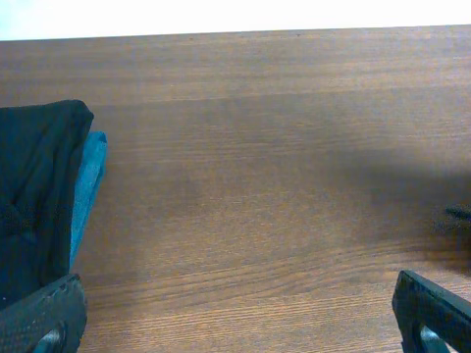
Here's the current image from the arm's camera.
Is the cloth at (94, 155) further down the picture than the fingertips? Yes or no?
No.

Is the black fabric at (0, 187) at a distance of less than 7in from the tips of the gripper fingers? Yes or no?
no

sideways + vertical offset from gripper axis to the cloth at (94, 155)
Move the gripper 6.7in to the left and 2.6in down.

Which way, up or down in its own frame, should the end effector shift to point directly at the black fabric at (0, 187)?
Go down.

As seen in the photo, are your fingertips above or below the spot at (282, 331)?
In the photo, the fingertips are above the spot at (282, 331).

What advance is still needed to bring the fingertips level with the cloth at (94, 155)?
10.6in more.

